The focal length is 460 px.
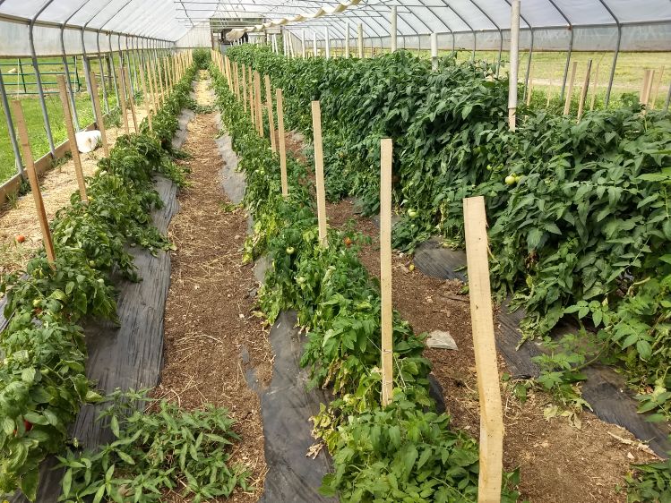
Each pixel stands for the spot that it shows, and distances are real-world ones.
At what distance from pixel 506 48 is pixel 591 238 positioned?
7057mm

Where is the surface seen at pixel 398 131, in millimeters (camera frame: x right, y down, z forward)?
(752, -1445, 5516)

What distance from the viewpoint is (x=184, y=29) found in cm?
2930

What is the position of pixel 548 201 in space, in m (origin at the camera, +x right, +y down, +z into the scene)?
(1.47, -0.34, 3.17)

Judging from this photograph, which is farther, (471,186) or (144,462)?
(471,186)

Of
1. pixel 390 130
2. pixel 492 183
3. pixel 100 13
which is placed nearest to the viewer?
pixel 492 183

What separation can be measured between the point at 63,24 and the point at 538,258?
9005 millimetres

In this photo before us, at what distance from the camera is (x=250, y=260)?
5.03 m

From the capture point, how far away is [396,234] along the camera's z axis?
16.7ft

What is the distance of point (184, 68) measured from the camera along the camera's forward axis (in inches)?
952

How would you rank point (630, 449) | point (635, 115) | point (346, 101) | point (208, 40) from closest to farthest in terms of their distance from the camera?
point (630, 449) < point (635, 115) < point (346, 101) < point (208, 40)

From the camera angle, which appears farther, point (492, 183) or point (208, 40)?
point (208, 40)

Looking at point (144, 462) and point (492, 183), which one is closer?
point (144, 462)

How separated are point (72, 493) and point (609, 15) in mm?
7845

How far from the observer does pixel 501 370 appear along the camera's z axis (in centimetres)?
325

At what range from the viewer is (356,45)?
18969 mm

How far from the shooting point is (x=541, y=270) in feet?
10.7

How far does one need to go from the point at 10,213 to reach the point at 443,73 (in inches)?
215

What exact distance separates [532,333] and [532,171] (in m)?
1.20

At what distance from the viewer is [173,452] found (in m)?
2.66

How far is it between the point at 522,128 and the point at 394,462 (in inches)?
116

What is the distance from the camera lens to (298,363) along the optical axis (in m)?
3.21

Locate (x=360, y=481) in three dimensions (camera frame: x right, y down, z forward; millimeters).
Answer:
(102, 937, 1876)
